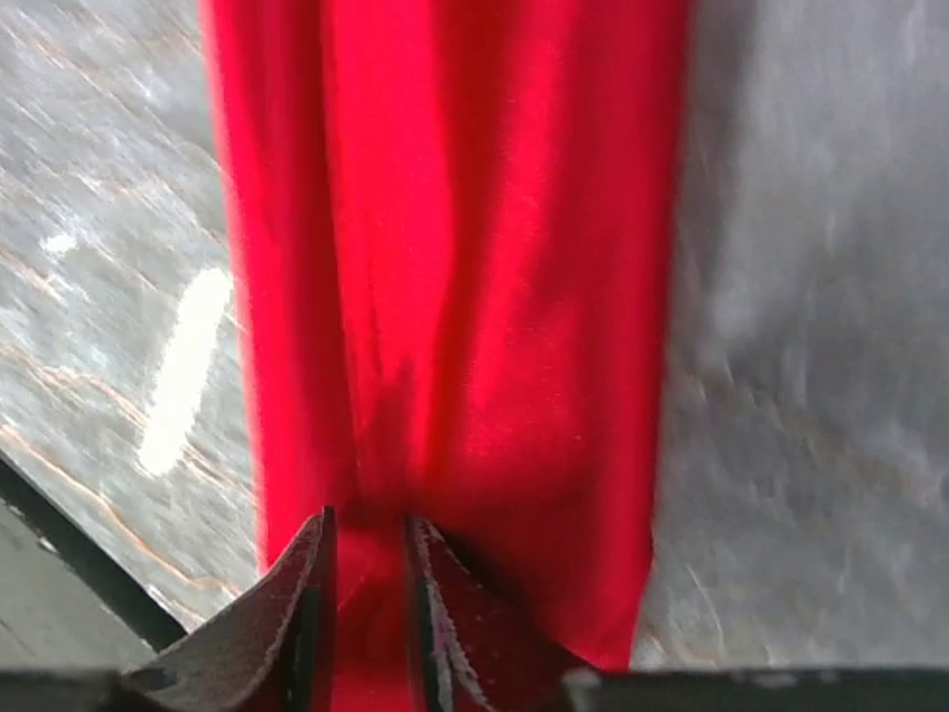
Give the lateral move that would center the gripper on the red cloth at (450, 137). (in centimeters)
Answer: right: 1.3cm
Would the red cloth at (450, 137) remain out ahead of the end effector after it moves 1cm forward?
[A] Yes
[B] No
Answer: A
